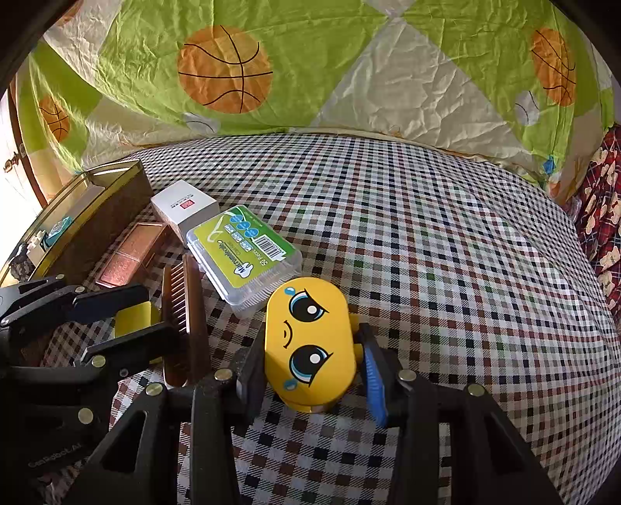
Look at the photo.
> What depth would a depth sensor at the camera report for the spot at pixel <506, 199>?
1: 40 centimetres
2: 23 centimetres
2: 23 centimetres
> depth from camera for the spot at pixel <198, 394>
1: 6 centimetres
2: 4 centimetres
1: 6 centimetres
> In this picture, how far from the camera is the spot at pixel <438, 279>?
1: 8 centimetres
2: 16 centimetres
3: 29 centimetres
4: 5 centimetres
2: 16 centimetres
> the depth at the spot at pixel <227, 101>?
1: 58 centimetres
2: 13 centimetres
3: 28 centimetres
3: 28 centimetres
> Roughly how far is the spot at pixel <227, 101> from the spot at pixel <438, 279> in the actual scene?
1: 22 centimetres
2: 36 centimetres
2: 36 centimetres
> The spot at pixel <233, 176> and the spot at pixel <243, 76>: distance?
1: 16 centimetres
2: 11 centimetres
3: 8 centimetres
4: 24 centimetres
1: 16 centimetres
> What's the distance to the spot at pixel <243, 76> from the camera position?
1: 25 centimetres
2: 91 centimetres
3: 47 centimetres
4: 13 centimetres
1: 25 centimetres
